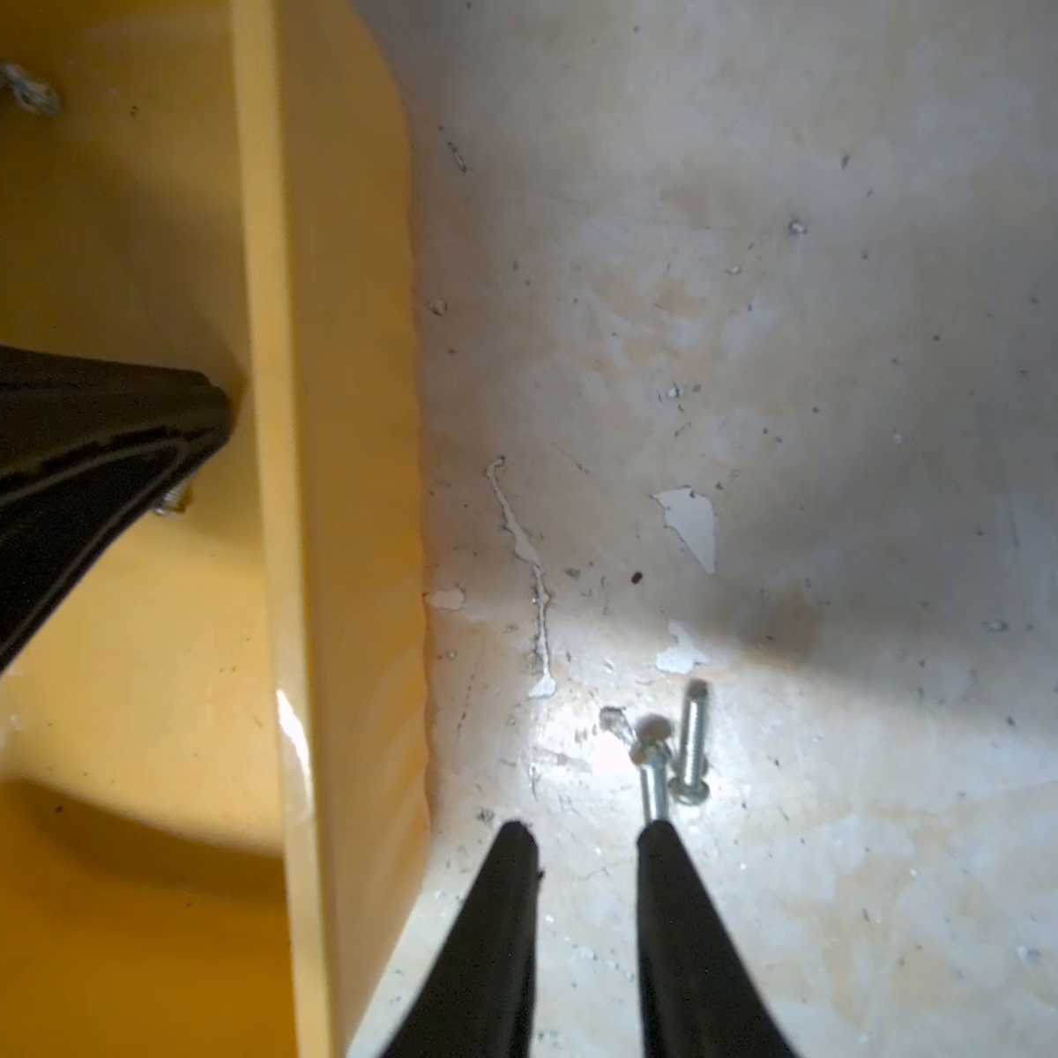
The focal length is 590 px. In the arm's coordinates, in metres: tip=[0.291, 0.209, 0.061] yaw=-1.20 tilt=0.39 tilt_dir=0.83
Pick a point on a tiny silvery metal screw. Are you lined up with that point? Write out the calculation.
Tiny silvery metal screw: at (687, 784)
Spot straight below the gripper: (610, 719)
Offset right in the image ≈ 0.018 m
Offset up in the image ≈ -0.014 m
Image right, in the arm's axes = (cos(yaw), sin(yaw)) = (cos(-1.20), sin(-1.20)) = (0.362, -0.932)
Image up, in the arm's axes = (-sin(yaw), cos(yaw)) = (0.932, 0.362)
Move = offset right · image right + offset up · image up = 0.018 · (0.362, -0.932) + (-0.014) · (0.932, 0.362) = (-0.007, -0.022) m
Target = tip + move = (0.291, 0.209) + (-0.007, -0.022) = (0.284, 0.187) m
Length of the move = √((-0.007)² + (-0.022)²) = 0.023 m
Lined up (within 0.02 m)? 0.023 ≥ 0.02, so no
